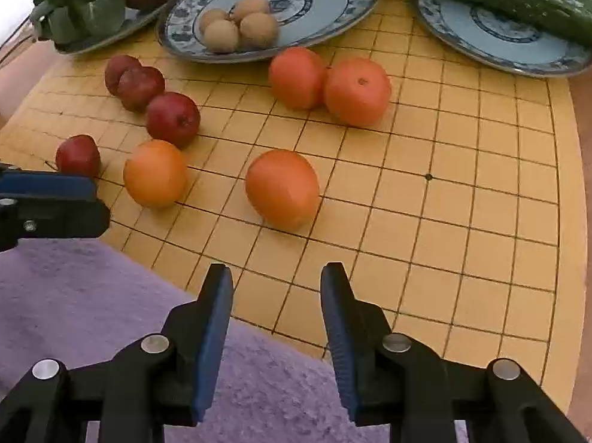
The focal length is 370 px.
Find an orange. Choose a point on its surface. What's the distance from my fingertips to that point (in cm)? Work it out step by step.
Where the fingertips would meet: pixel (281, 280), depth ≈ 12.9 cm
Orange: pixel (282, 189), depth ≈ 15.3 cm
Ahead = object depth − fingertip depth = 15.3 − 12.9 = 2.4 cm
Right of the fingertips ≈ 0.1 cm
Down from the fingertips ≈ -3.2 cm
Straight-line distance = √(ahead² + right² + down²) = √(2.4² + 0.1² + (-3.2)²) = 4.0 cm
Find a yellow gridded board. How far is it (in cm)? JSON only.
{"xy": [452, 211], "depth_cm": 15.4}
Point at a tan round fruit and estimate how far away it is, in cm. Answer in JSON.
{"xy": [259, 30], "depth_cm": 21.6}
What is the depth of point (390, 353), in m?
0.074
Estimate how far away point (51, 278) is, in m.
0.173
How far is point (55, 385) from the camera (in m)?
0.058
